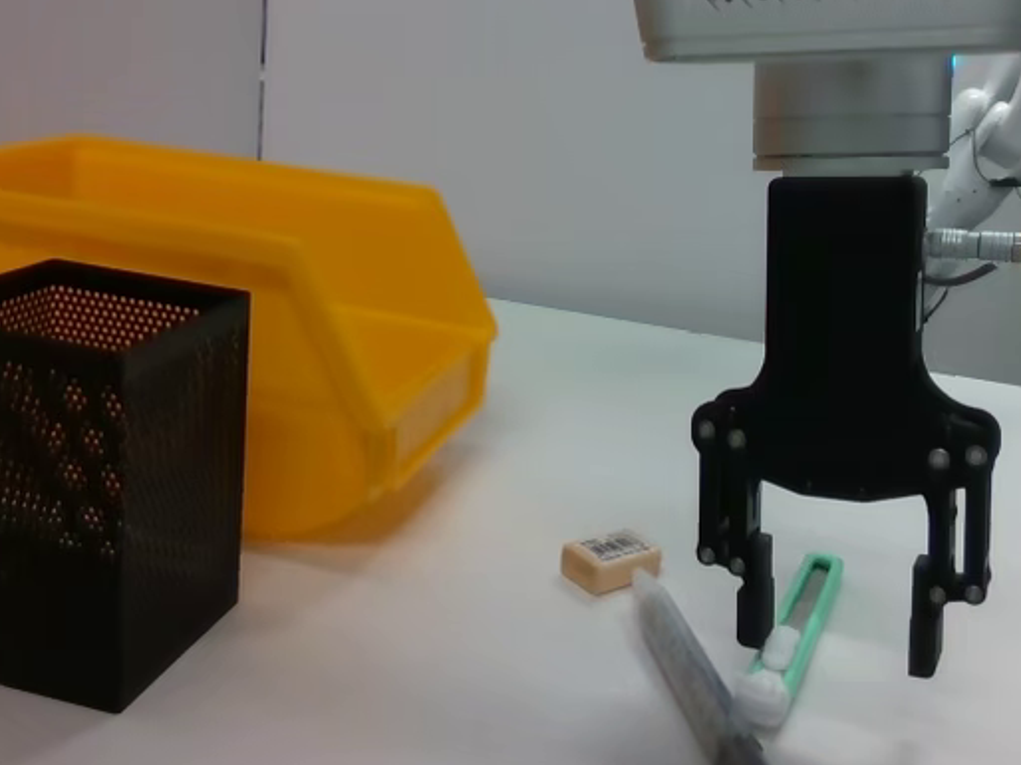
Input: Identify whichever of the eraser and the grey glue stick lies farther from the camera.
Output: The eraser.
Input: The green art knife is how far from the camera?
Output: 43.4 cm.
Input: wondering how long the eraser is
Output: 3.8 cm.
